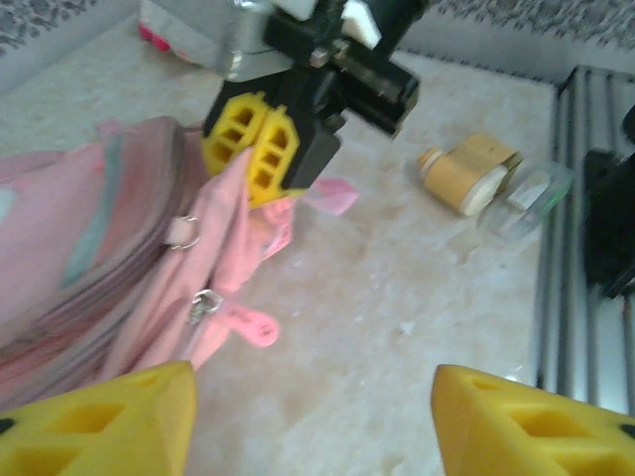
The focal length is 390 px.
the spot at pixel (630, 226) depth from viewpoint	385 millimetres.
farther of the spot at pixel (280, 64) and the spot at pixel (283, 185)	The spot at pixel (283, 185).
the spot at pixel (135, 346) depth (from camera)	155 millimetres.
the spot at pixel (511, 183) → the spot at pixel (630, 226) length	117 millimetres.
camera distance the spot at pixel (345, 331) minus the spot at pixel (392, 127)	139 millimetres.
